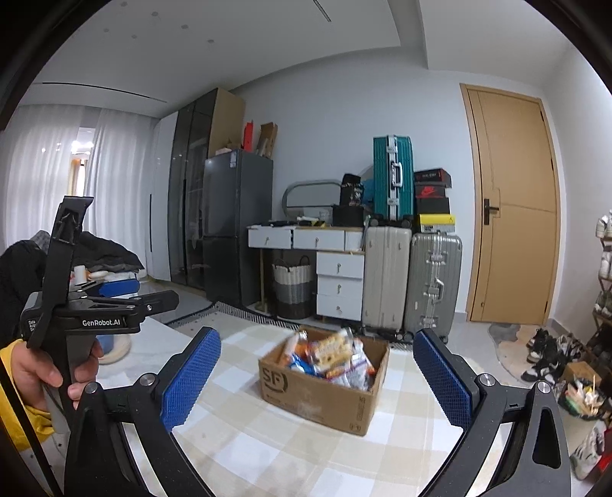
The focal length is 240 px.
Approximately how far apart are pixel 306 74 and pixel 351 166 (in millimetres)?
1541

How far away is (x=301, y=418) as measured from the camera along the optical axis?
39.4 centimetres

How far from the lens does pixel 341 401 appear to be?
1.133 feet

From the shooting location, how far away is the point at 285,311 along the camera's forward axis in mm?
2267

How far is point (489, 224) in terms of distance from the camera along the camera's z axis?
6.281 ft

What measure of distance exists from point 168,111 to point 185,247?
2.437 metres

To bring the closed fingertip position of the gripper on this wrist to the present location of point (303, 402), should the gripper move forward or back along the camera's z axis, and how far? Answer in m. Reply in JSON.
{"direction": "forward", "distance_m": 0.253}

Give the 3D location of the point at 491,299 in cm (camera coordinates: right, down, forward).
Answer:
(191.8, 37.3, 202.1)

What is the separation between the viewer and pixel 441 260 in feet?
5.045

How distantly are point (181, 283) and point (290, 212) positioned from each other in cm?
201.3

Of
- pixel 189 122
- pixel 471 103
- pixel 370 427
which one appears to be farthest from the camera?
pixel 189 122

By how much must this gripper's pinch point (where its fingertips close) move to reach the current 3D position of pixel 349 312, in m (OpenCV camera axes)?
(0.291, 0.370, 1.857)

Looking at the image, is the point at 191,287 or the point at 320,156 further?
the point at 191,287

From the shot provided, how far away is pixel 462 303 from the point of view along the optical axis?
6.956ft

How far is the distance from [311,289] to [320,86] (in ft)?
8.101

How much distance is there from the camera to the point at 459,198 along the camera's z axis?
1.975 metres

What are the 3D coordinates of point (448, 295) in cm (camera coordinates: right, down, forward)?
(99.8, 22.2, 155.6)

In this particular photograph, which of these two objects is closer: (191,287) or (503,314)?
(503,314)

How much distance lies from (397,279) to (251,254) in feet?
5.237

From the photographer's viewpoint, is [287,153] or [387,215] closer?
[387,215]

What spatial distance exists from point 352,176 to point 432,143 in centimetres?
102.3

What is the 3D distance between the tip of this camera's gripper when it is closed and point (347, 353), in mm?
325

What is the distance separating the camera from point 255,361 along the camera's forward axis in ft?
2.028

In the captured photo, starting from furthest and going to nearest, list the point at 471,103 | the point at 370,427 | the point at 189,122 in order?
1. the point at 189,122
2. the point at 471,103
3. the point at 370,427

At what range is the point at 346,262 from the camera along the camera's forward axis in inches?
75.07

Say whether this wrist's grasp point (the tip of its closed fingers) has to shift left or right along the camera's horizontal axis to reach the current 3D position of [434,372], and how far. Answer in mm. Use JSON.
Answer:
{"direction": "right", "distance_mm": 49}

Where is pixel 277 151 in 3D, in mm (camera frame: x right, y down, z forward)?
(-491, -1461, 2730)
